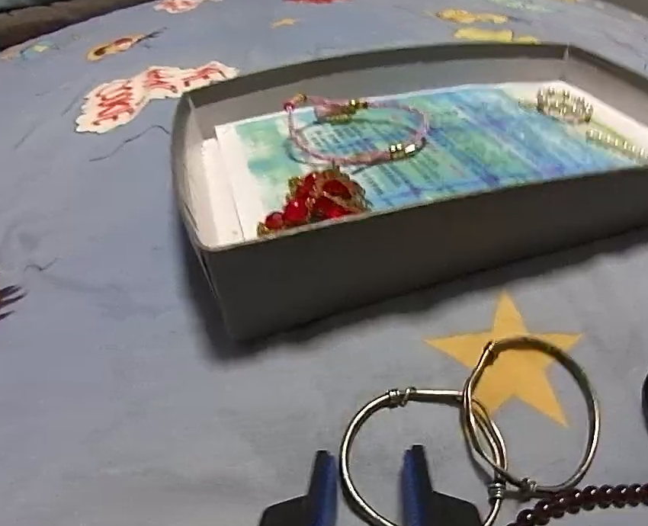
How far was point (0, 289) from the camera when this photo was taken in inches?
7.63

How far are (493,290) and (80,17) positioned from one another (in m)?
1.160

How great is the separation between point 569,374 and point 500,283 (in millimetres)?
41

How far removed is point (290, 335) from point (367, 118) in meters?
0.178

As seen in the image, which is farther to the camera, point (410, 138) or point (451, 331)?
point (410, 138)

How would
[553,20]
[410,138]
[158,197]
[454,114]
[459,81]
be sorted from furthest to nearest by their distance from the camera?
[553,20] > [459,81] > [454,114] > [410,138] > [158,197]

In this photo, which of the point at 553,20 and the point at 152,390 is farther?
the point at 553,20

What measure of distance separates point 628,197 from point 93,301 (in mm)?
215

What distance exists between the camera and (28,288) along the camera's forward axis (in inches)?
7.32

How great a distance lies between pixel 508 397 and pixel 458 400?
1.6 centimetres

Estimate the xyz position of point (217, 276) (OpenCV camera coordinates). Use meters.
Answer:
(-0.030, 0.003, 0.130)

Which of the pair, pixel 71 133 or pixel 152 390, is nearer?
pixel 152 390

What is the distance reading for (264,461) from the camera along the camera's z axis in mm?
117

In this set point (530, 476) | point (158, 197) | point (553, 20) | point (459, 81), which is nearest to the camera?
point (530, 476)

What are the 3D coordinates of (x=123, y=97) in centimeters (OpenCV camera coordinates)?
(-18.0, -15.4, 37.9)

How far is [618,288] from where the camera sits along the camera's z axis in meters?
0.153

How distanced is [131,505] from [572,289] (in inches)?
6.36

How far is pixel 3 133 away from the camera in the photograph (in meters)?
0.375

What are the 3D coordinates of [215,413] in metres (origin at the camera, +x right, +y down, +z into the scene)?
(-0.032, 0.042, 0.128)

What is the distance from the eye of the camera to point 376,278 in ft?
0.484

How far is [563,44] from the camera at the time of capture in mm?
315

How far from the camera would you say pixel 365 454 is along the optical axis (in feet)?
0.387

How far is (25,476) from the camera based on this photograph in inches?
4.37
